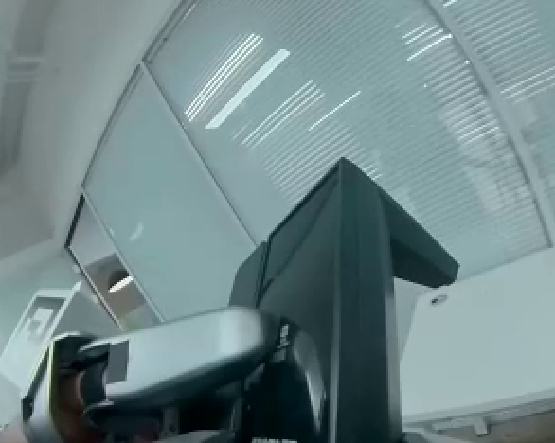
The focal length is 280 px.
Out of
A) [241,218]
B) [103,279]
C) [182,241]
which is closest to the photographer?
[241,218]

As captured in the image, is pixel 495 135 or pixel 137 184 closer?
pixel 495 135

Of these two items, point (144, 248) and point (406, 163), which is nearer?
point (406, 163)

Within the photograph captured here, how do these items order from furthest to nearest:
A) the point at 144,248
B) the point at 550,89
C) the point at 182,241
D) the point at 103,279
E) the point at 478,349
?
1. the point at 103,279
2. the point at 144,248
3. the point at 182,241
4. the point at 550,89
5. the point at 478,349

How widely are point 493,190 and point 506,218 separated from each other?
0.365 feet

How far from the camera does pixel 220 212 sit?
4.666ft

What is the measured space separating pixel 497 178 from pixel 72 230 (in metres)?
3.080

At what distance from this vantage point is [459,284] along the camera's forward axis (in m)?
0.877

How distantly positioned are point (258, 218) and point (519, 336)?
1090mm

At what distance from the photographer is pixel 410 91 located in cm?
90.7

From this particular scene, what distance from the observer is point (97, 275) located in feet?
8.411

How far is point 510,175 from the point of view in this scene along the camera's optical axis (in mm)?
784

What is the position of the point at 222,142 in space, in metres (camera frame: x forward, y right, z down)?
(1.320, -0.245, -0.351)

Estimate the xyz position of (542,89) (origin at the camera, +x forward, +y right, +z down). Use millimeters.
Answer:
(677, 790, -478)

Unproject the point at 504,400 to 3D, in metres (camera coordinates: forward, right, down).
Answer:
(0.350, 0.415, 0.309)

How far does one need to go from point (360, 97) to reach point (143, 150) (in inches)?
46.74

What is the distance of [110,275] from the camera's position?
8.010 feet

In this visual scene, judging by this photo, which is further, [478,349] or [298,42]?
[298,42]

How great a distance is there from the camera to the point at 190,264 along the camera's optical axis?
64.38 inches

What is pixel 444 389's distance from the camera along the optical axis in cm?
48.7

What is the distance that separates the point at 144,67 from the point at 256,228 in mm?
1022

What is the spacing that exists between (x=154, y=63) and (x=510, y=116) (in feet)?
5.070

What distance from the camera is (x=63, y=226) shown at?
238.0 cm
